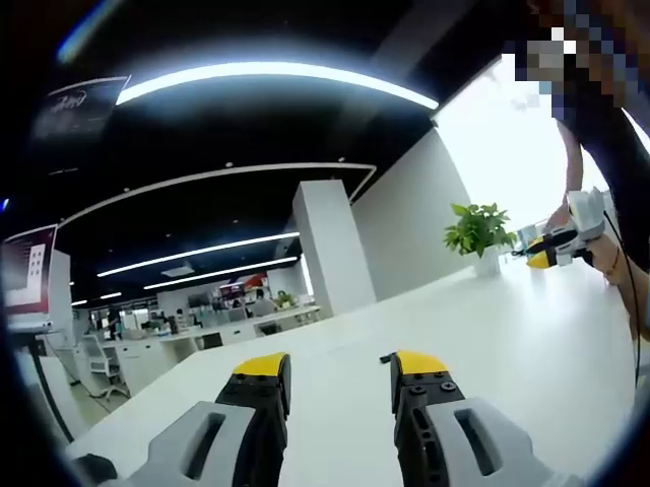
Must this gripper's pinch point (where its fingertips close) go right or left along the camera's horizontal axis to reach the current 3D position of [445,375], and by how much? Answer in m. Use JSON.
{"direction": "right", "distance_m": 0.050}

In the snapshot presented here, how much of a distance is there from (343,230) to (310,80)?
1.965 m

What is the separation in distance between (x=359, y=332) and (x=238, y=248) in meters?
4.217

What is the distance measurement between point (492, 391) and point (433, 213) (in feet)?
8.504

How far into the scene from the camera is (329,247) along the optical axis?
111.40 inches

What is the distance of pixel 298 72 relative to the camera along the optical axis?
3.833 ft

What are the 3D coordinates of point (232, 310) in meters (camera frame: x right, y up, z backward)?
(-1.885, -1.029, -3.563)

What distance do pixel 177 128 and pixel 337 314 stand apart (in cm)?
280.7

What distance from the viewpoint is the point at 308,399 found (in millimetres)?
261

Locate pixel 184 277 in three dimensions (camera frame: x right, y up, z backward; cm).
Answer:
(-356.5, -52.8, -419.9)

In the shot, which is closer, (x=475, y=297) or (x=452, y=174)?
(x=475, y=297)

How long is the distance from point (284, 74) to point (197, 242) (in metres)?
3.541

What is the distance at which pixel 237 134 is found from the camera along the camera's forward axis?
1776 millimetres

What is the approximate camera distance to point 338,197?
3015mm

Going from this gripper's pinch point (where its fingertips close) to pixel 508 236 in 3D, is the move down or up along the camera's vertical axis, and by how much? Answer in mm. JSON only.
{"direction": "up", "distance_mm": 133}

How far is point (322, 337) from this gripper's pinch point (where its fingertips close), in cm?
60.7

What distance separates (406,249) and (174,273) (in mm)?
4942

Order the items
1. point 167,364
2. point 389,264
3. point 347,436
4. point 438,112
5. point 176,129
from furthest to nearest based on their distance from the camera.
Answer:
1. point 389,264
2. point 438,112
3. point 167,364
4. point 176,129
5. point 347,436

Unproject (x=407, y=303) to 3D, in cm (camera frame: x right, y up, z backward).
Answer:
(31.3, -20.7, -86.1)

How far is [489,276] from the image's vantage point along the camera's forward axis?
0.757 m

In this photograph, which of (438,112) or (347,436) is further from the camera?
(438,112)

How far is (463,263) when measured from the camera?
2125mm

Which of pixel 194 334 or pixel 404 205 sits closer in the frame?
pixel 194 334

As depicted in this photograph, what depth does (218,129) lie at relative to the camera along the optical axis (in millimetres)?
1610

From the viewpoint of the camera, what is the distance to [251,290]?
434.8cm

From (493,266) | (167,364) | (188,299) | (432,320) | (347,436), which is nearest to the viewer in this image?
(347,436)

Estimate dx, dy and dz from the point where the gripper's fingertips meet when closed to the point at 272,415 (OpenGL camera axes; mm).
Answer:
(-20, -7, 65)
